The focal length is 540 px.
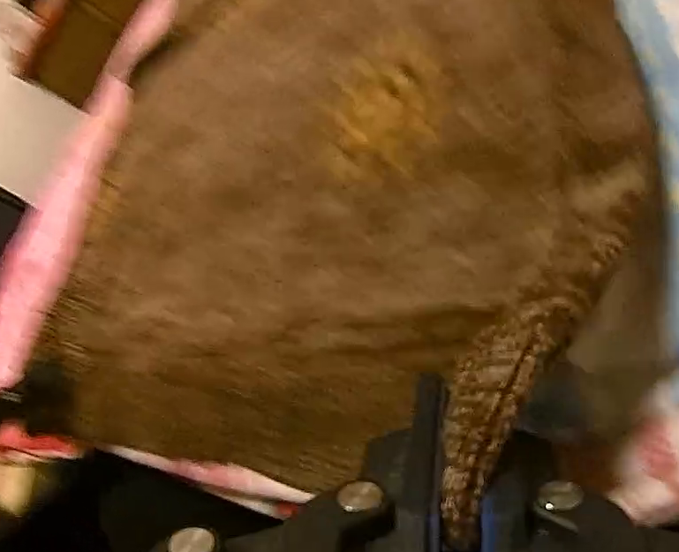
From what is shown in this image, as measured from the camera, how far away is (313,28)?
225 mm

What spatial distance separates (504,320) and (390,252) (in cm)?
4.5

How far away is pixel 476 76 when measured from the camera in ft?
0.468

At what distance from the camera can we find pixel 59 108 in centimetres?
192.4

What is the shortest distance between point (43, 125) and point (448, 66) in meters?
2.176

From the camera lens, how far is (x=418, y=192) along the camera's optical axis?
0.149 meters

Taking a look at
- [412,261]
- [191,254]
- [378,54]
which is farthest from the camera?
[191,254]

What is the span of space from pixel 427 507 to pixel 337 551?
0.018 meters

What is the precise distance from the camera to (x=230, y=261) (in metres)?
0.208

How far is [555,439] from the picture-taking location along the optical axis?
0.104 metres

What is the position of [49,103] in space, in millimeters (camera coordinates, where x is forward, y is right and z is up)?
(1888, -1212, 663)

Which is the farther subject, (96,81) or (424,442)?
(96,81)

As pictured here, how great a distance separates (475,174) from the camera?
13.6cm

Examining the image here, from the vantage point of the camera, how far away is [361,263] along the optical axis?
0.513 ft

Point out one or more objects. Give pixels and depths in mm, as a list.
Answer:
- sweater (361, 146): 171 mm

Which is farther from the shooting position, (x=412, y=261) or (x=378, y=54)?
(x=378, y=54)

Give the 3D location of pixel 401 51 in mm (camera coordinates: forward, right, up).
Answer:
(171, 19, 76)

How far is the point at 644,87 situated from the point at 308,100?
0.430 feet
